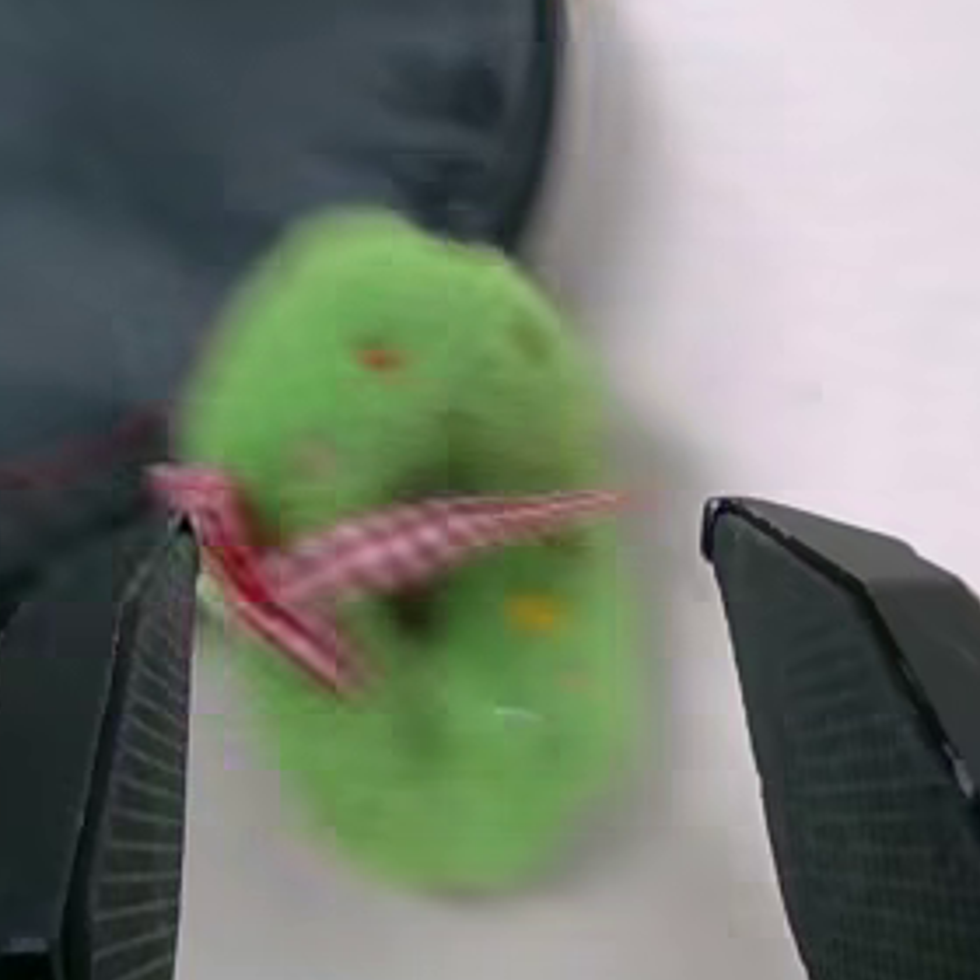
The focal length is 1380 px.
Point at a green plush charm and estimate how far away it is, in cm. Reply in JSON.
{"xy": [393, 460], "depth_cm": 16.0}
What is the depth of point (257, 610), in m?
0.16
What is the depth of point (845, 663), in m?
0.08
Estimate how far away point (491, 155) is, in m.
0.20
